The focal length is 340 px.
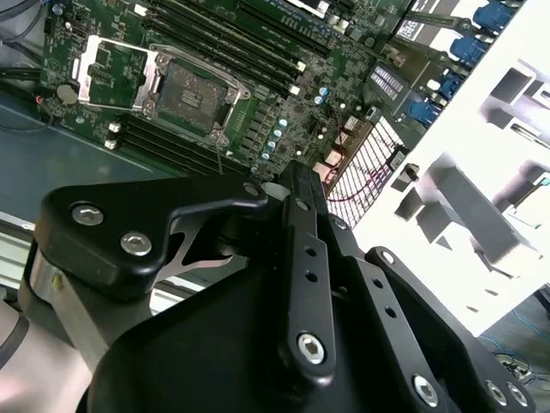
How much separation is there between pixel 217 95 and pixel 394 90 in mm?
169

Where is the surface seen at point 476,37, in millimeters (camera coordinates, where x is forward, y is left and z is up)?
(197, -119, 98)

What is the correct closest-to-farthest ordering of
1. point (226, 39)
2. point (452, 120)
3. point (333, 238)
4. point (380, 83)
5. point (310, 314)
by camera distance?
point (310, 314)
point (333, 238)
point (452, 120)
point (380, 83)
point (226, 39)

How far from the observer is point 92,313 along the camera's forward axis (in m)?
0.066

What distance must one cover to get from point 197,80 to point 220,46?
0.039 metres

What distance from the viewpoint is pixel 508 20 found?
16.8cm

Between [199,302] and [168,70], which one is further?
[168,70]

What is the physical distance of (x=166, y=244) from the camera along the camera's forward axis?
3.04 inches

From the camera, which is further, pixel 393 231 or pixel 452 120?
pixel 393 231

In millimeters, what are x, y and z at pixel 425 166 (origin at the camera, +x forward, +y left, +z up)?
(205, -92, 23)

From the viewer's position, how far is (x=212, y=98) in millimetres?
335

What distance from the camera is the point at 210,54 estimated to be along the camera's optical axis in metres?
0.315

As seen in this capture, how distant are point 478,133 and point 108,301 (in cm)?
39.7

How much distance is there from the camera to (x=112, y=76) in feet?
1.085

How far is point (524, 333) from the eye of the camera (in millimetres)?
1732

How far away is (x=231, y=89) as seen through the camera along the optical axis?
329mm

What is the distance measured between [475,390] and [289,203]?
0.073m

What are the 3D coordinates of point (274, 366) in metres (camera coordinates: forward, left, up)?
(0.061, 0.000, -0.029)

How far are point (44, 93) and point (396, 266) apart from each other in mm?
375

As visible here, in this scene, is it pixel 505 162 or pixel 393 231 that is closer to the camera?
pixel 505 162

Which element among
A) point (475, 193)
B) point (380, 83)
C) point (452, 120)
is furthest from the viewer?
point (475, 193)

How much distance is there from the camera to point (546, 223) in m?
0.415

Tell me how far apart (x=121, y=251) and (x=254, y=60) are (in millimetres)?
286
